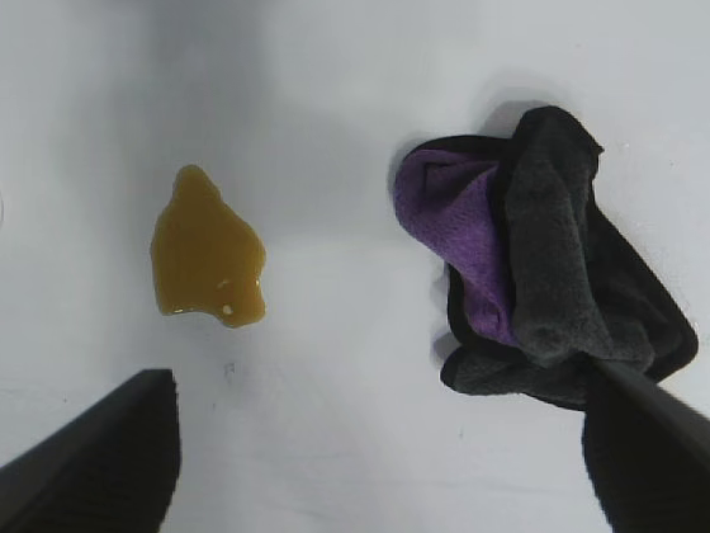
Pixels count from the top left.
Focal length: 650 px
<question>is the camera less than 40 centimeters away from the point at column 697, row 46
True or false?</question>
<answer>true</answer>
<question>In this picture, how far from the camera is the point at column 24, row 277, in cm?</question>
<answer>around 34.5 centimeters</answer>
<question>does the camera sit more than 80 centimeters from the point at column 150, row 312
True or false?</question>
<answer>false</answer>
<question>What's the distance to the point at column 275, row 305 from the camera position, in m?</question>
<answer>around 0.310 meters</answer>
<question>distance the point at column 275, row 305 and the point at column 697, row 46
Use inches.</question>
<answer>around 8.2 inches</answer>
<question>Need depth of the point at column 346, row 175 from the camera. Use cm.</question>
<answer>around 29.3 centimeters</answer>
